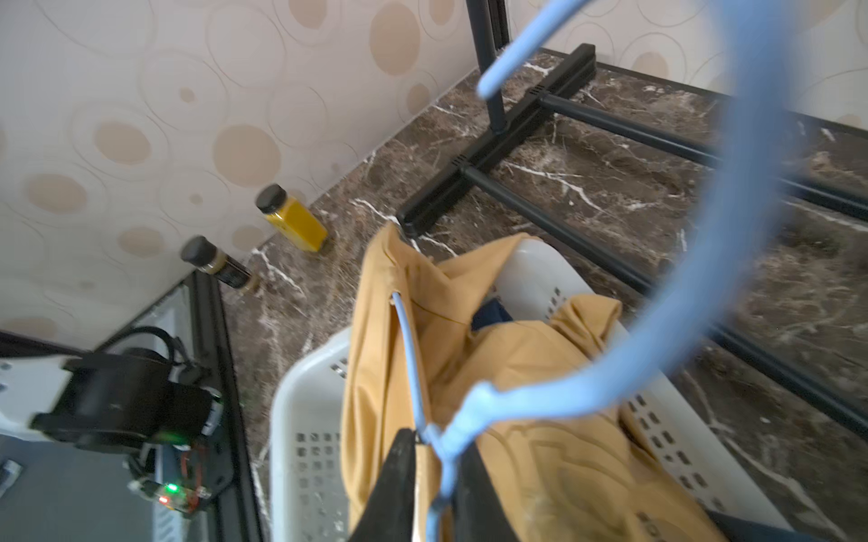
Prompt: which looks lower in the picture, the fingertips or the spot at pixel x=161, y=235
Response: the fingertips

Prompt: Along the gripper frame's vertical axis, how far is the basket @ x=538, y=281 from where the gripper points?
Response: 0.033 m down

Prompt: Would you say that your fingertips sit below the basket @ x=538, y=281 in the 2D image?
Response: yes

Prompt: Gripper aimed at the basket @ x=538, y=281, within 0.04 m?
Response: no

